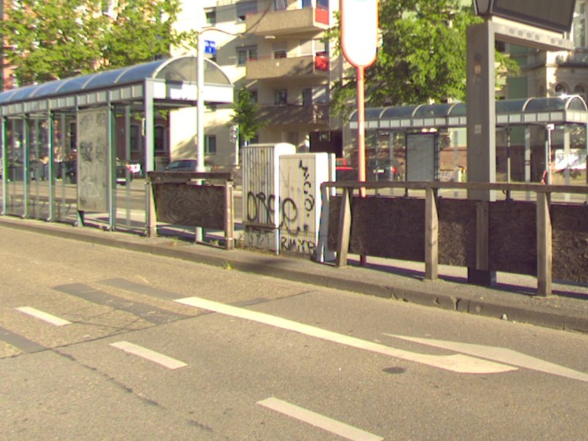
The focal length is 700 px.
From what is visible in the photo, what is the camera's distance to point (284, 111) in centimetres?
4161

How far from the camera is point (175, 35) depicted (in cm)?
4604

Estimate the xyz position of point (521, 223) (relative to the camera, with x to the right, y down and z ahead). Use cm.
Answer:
(216, 5, 642)

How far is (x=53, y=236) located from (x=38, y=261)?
3138 mm

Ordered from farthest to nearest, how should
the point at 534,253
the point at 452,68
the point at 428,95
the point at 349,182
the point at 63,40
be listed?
the point at 63,40
the point at 428,95
the point at 452,68
the point at 349,182
the point at 534,253

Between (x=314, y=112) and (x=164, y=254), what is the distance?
30.6 m

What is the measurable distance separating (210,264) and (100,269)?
4.73 feet

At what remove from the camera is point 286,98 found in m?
45.8

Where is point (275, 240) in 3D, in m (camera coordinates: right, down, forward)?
(-0.21, 0.25, 9.53)

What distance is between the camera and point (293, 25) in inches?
1607

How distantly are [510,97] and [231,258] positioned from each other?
92.0ft

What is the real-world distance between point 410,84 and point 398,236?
25.6 m

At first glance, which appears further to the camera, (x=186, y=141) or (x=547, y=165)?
(x=186, y=141)

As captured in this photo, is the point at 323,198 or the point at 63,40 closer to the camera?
the point at 323,198

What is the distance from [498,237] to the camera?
667cm

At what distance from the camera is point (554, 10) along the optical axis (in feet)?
23.9

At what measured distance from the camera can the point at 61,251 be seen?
11933 mm

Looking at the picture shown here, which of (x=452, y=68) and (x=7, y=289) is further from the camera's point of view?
(x=452, y=68)

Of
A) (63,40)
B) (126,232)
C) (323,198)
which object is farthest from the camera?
(63,40)

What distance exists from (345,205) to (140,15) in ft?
132

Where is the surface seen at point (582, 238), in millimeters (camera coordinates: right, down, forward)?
(2544, 178, 5904)

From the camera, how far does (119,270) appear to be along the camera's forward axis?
32.2ft

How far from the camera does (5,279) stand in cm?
943
